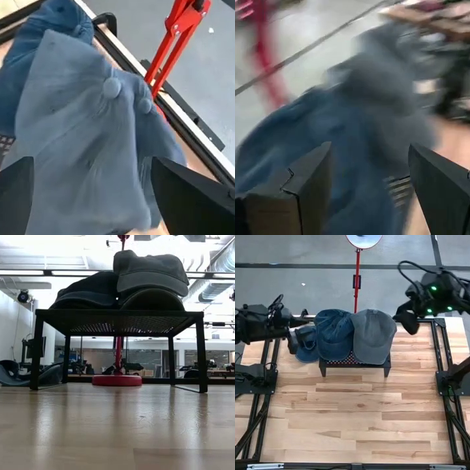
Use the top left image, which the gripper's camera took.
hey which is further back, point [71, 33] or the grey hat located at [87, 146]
point [71, 33]
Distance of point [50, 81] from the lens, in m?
0.230
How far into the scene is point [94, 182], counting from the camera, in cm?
21.5
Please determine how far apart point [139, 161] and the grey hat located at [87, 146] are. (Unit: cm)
6.2
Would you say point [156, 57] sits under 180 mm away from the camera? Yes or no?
no
